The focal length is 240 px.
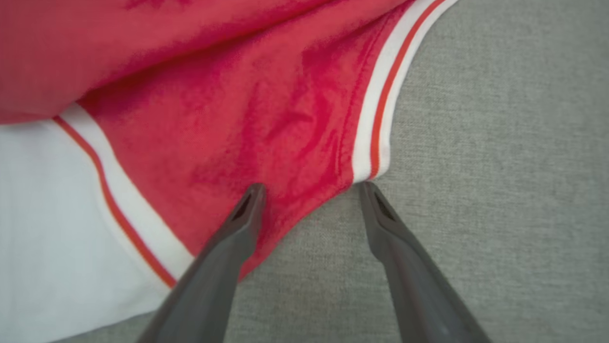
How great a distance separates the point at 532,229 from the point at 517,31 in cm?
10.8

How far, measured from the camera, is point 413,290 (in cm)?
6.3

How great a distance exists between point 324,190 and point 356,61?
0.065 meters

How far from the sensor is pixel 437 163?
0.108 m

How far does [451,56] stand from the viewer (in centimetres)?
12.2

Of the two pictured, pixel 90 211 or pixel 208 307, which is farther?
pixel 90 211

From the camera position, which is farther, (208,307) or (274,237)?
(274,237)

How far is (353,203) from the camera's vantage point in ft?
0.342

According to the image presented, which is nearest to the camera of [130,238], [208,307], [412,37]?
[208,307]

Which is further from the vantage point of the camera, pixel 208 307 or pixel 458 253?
pixel 458 253

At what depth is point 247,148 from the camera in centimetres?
10.5

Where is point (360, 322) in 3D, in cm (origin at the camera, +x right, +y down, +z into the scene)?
(2.3, 6.0, 9.5)

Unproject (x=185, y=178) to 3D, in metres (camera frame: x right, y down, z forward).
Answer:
(-0.052, 0.003, 0.103)

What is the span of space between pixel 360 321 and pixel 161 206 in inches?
3.75

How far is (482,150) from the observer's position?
0.110m

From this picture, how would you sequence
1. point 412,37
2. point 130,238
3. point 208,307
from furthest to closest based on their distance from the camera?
point 412,37
point 130,238
point 208,307

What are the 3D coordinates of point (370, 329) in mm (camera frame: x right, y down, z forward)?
(26, 63, 95)

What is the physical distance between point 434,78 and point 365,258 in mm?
93

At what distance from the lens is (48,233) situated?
10.2 cm

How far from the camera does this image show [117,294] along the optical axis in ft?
0.320

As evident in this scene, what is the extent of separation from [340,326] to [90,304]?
0.105m

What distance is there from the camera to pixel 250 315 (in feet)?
0.315

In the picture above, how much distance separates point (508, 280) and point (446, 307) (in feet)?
0.222
